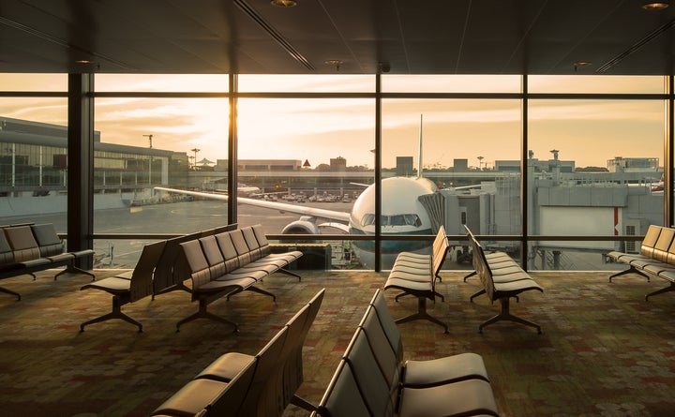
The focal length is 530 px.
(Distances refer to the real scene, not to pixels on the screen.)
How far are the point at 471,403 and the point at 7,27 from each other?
551 centimetres

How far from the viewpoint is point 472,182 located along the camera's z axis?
808 centimetres

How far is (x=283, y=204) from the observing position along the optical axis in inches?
333

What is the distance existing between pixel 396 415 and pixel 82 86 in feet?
25.6

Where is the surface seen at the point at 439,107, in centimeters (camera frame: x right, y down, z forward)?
(157, -157, 813)

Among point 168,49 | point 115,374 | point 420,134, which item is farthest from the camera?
point 420,134

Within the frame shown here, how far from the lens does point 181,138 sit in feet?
27.8

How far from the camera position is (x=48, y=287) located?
712 centimetres

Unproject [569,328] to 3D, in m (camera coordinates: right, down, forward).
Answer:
(2.21, 1.14, 5.01)

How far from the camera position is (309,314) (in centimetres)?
274

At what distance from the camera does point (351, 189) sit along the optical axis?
843 cm

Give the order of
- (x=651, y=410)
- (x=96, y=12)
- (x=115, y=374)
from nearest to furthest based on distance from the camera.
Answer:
(x=651, y=410) → (x=115, y=374) → (x=96, y=12)

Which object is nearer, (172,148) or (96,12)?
(96,12)

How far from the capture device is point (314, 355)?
418 cm

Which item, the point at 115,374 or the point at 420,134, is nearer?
the point at 115,374

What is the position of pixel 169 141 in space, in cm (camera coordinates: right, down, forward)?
(-272, -109, 850)

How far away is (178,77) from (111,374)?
5.54 metres

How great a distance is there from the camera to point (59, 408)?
3.28m

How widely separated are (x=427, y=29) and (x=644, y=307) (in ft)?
12.6

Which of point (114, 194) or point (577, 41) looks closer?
point (577, 41)

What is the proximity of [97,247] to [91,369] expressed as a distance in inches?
195

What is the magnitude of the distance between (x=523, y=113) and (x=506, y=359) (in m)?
4.90

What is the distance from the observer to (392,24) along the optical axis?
5062mm
